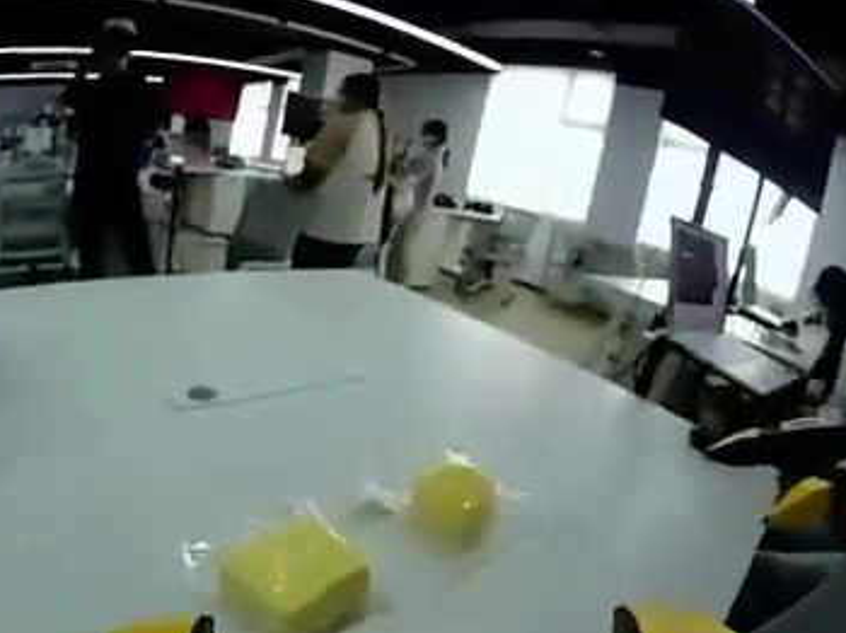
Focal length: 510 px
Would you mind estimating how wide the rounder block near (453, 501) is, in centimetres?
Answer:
Maybe 7.6 cm.
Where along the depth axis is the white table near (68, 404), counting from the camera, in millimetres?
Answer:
Around 515 mm.
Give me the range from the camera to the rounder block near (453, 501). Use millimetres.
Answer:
I'd say 453 mm.
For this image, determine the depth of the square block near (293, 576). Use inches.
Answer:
It's about 12.9 in away.
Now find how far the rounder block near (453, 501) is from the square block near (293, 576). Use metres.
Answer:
About 0.174 m.
